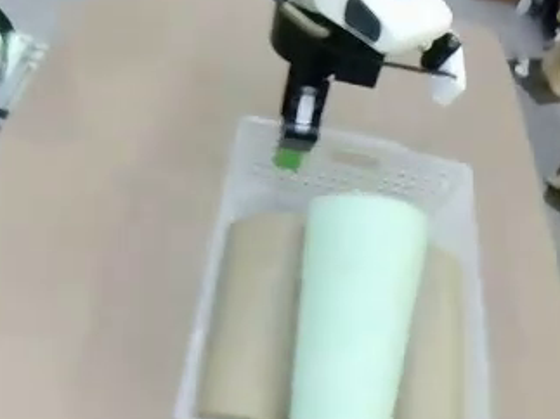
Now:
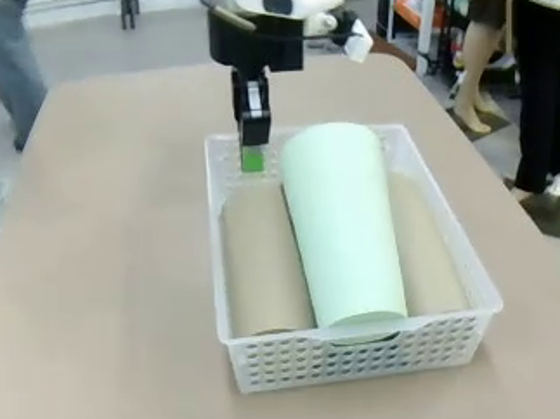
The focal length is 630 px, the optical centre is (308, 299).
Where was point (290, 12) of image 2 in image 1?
[374, 39]
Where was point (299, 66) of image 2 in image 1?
[371, 83]
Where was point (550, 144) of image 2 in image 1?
out of view
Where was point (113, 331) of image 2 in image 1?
[81, 316]
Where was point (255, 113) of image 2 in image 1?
[301, 127]
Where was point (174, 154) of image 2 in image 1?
[213, 93]
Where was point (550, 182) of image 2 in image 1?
out of view
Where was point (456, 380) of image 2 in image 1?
out of view
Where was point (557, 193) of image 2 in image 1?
out of view
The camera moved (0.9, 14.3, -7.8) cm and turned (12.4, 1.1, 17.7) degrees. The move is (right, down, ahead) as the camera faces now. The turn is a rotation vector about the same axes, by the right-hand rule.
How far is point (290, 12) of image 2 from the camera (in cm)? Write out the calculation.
Match in image 1: (374, 39)
Lens distortion: too large to triangulate
Depth ≈ 47.3 cm
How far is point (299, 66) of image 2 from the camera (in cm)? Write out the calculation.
Match in image 1: (371, 83)
Lens distortion: too large to triangulate
Depth ≈ 54.5 cm
